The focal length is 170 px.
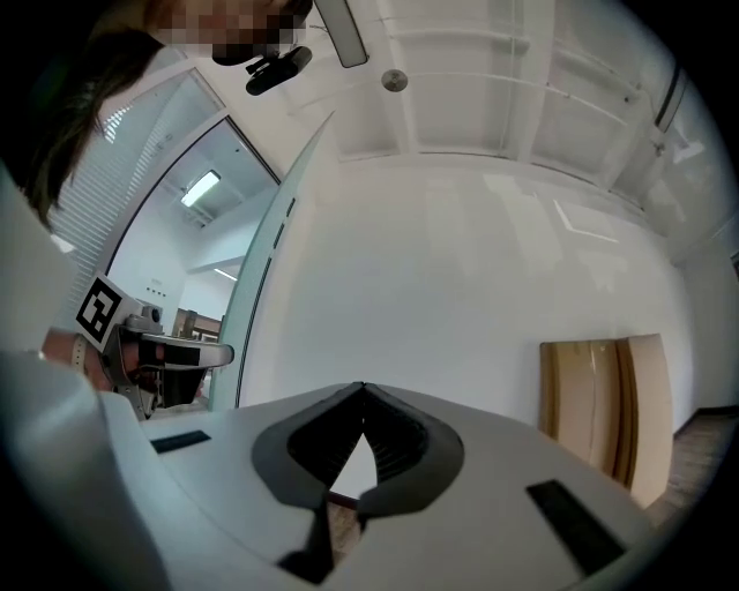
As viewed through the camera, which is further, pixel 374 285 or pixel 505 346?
pixel 374 285

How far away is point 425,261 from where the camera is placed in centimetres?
121.6

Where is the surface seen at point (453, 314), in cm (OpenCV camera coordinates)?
(52.9, 11.4, 102.7)

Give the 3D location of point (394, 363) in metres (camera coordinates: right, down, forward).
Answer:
(0.155, 0.402, 1.008)

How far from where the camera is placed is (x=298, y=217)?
1509 millimetres

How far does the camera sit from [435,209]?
4.549 feet

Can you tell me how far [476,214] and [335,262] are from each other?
126.6 centimetres

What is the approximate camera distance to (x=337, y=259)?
4.677 ft

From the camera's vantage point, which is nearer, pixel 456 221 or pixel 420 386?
pixel 420 386

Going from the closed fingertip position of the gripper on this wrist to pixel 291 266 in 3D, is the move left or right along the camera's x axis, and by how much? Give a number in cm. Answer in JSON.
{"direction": "left", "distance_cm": 66.9}

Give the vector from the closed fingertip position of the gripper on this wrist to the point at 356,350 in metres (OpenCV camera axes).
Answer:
(-0.071, 0.295, 0.989)

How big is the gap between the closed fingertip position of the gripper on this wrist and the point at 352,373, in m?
1.035

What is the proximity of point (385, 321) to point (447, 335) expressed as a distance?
1.304ft

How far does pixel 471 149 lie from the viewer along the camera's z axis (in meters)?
1.686

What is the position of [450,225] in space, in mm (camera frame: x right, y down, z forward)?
(666, -571, 1284)

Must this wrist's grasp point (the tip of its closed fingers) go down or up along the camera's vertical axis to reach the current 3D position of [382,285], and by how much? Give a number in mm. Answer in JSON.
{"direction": "up", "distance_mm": 127}

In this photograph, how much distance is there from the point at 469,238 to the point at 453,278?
1.281 ft

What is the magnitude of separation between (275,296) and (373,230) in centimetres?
97.3

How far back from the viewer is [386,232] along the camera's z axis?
141.0cm

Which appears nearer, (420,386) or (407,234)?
(420,386)

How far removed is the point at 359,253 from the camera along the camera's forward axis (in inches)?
54.74

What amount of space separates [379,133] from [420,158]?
678 millimetres

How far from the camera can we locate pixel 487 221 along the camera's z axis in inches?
47.88

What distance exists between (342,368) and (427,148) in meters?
2.690

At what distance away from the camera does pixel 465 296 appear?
1.049 metres
